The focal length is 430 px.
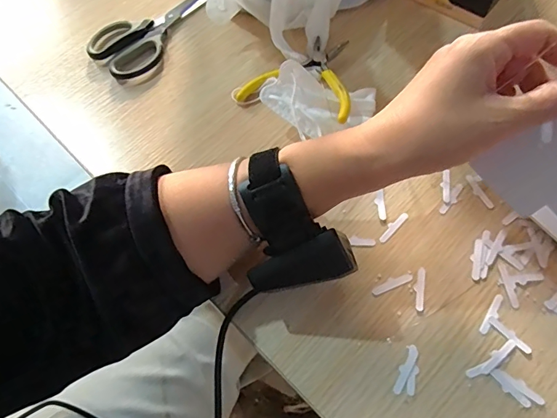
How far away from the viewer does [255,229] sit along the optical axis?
291mm

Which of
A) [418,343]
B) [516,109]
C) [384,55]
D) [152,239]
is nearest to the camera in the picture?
[516,109]

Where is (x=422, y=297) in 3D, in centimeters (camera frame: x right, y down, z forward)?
(10.7, 6.6, 32.1)

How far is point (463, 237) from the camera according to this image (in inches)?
13.39

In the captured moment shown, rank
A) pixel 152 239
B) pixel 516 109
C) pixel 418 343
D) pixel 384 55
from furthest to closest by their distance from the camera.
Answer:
pixel 384 55 → pixel 418 343 → pixel 152 239 → pixel 516 109

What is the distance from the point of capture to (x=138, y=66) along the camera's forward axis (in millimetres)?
428

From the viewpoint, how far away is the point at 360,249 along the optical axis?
1.111ft

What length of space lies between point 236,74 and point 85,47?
0.529ft

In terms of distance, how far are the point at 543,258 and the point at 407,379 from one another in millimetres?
141

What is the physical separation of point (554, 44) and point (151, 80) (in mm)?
339

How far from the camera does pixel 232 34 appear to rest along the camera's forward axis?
446mm

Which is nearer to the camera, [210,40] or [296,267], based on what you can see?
[296,267]

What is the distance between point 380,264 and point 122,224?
0.627ft

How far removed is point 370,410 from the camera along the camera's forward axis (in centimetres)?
29.2

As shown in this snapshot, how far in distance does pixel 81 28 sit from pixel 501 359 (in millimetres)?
497

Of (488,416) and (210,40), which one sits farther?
(210,40)

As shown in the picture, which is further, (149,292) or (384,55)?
(384,55)

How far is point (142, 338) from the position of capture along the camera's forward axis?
317 mm

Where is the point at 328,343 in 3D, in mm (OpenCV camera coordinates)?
(36, 97, 311)

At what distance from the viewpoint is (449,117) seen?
25.3 centimetres

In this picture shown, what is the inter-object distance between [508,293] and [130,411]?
0.375 meters

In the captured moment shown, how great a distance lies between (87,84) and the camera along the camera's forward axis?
0.429m

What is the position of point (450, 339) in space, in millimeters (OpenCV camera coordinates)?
(122, 92, 309)
